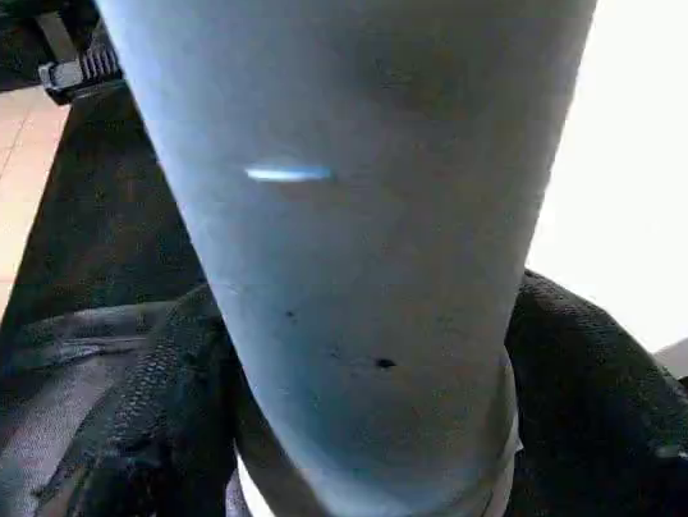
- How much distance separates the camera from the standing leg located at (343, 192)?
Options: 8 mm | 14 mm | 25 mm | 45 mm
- 45 mm
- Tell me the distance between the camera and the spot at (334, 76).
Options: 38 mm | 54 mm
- 38 mm
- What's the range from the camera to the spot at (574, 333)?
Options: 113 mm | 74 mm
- 74 mm
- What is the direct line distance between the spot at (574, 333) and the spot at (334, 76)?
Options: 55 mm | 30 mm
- 55 mm
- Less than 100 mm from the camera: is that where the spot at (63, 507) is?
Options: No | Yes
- Yes
